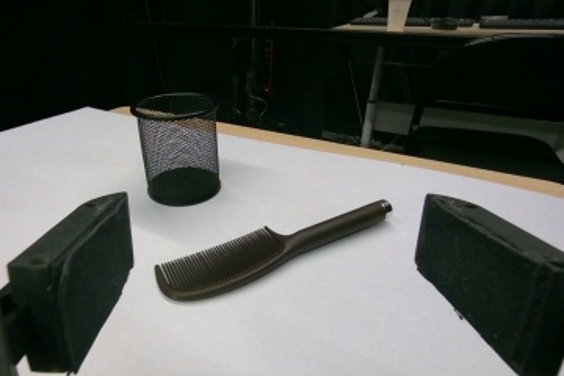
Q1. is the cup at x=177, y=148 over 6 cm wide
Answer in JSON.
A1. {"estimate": true}

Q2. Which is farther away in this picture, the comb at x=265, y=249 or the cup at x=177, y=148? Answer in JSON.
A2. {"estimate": "cup"}

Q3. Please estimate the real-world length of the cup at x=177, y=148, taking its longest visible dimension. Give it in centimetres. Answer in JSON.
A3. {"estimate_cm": 12.4}

